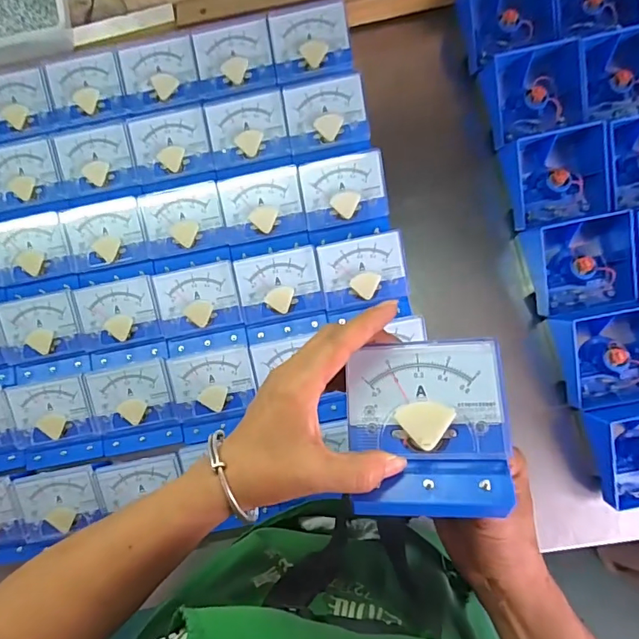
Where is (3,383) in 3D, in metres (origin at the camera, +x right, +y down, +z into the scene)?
(-0.357, 0.072, 0.476)

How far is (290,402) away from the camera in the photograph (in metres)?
0.262

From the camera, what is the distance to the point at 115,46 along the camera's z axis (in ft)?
1.799

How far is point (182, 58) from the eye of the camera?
1.808ft

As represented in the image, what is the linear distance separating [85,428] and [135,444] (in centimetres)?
5.5

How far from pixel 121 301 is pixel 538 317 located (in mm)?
454

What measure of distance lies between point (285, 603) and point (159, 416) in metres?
0.241

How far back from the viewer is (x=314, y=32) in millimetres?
564

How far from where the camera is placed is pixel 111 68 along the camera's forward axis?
1.783ft

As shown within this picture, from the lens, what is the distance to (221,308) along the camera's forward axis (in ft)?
1.627

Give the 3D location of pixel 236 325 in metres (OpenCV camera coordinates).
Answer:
(-0.092, 0.008, 0.501)

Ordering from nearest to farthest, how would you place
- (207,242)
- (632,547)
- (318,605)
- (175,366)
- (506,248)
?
(318,605), (175,366), (207,242), (506,248), (632,547)

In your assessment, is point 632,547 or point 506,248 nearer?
point 506,248

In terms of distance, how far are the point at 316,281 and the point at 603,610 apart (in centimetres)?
131.2

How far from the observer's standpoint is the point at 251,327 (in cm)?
50.4

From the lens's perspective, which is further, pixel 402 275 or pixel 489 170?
pixel 489 170

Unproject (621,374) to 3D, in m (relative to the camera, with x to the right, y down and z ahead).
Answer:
(0.297, 0.058, 0.506)

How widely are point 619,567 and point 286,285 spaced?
114.9 centimetres

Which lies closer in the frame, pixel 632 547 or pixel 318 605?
pixel 318 605

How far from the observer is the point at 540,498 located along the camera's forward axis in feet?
1.718

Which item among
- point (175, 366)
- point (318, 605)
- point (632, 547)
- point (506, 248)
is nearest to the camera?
point (318, 605)

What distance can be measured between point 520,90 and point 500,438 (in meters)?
0.460

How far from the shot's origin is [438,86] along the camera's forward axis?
0.695 meters
